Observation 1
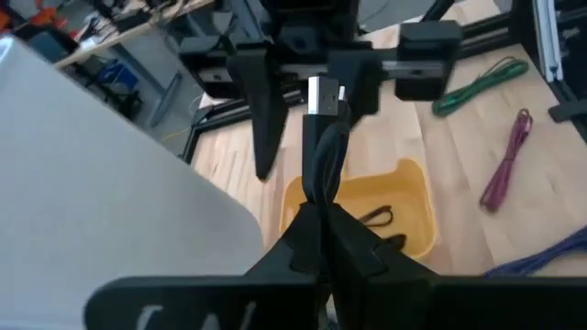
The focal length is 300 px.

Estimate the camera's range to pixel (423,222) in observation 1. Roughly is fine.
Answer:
Approx. 42 centimeters.
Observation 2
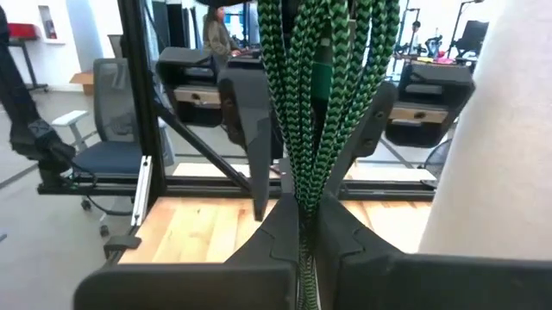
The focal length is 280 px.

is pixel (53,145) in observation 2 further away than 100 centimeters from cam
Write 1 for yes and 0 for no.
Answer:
0
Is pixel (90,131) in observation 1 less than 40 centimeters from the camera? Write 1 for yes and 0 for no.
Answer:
1
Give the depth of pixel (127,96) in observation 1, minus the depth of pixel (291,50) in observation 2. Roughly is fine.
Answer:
289 centimeters.
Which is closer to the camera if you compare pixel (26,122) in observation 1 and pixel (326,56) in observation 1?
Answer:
Pixel (26,122) in observation 1.
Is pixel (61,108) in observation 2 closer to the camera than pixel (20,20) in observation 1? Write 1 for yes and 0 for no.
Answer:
0
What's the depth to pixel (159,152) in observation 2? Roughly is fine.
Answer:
Approx. 63 centimeters.
